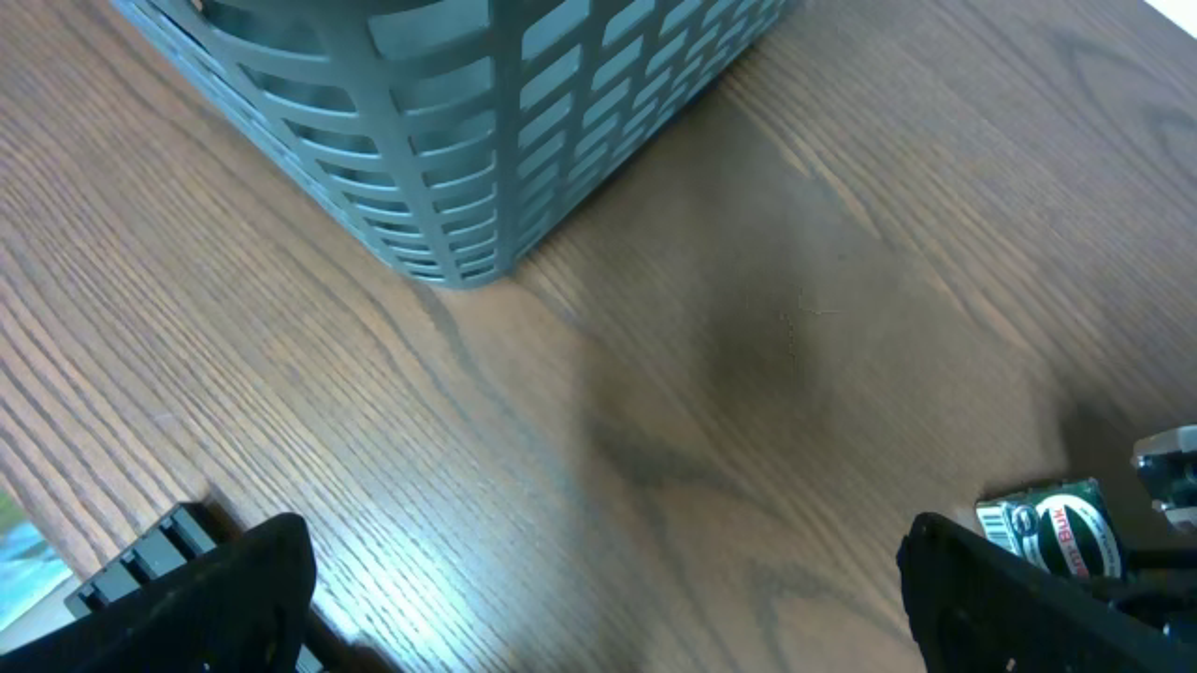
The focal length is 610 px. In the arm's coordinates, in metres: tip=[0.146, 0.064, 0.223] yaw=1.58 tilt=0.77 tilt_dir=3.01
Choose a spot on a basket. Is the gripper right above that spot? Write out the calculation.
Basket: at (446, 113)
Spot straight below the gripper: (541, 536)
Error right in the picture ≈ -0.036 m
Error up in the picture ≈ 0.107 m
Picture right, in the arm's axes = (cos(yaw), sin(yaw)) = (cos(1.58), sin(1.58)) = (-0.009, 1.000)
Picture up, in the arm's axes = (-sin(yaw), cos(yaw)) = (-1.000, -0.009)
Move = error right × picture right + error up × picture up = -0.036 × (-0.009, 1.000) + 0.107 × (-1.000, -0.009) = (-0.107, -0.037) m
Target = tip + move = (0.146, 0.064) + (-0.107, -0.037) = (0.039, 0.027) m
Distance to move = √((-0.107)² + (-0.037)²) = 0.113 m
Lined up (within 0.02 m)? 0.113 ≥ 0.02, so no
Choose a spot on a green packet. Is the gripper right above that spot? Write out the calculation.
Green packet: at (1044, 524)
Spot straight below the gripper: (541, 536)
Error right in the picture ≈ 0.270 m
Error up in the picture ≈ 0.007 m
Picture right, in the arm's axes = (cos(yaw), sin(yaw)) = (cos(1.58), sin(1.58)) = (-0.009, 1.000)
Picture up, in the arm's axes = (-sin(yaw), cos(yaw)) = (-1.000, -0.009)
Move = error right × picture right + error up × picture up = 0.270 × (-0.009, 1.000) + 0.007 × (-1.000, -0.009) = (-0.009, 0.270) m
Target = tip + move = (0.146, 0.064) + (-0.009, 0.270) = (0.137, 0.334) m
Distance to move = √((-0.009)² + 0.270²) = 0.270 m
Lined up (within 0.02 m)? 0.270 ≥ 0.02, so no
